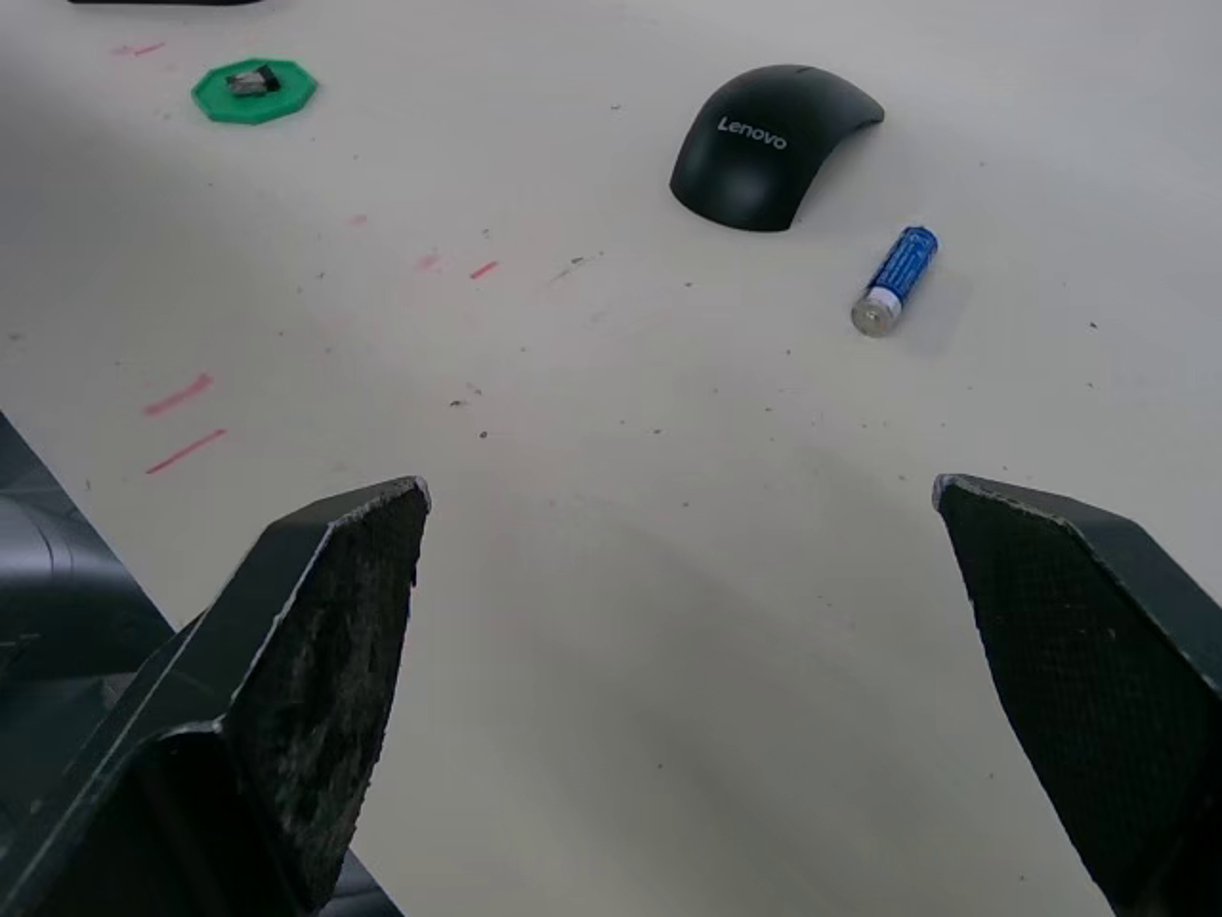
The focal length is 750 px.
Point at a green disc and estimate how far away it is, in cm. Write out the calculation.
Location: (218, 104)
Edges: (193, 91), (314, 91)
Apparent size = 314 - 193 = 121 px
Actual size ≈ 5.0 cm
Depth = focal length × actual size / apparent size = 750 × 5.0 / 121 = 31.0 cm
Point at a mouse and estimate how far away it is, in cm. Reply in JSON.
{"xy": [757, 144], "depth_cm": 25.1}
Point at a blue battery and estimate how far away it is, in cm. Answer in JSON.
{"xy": [875, 314], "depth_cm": 22.4}
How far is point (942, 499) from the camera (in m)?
0.097
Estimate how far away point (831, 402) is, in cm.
20.9
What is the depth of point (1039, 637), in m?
0.077
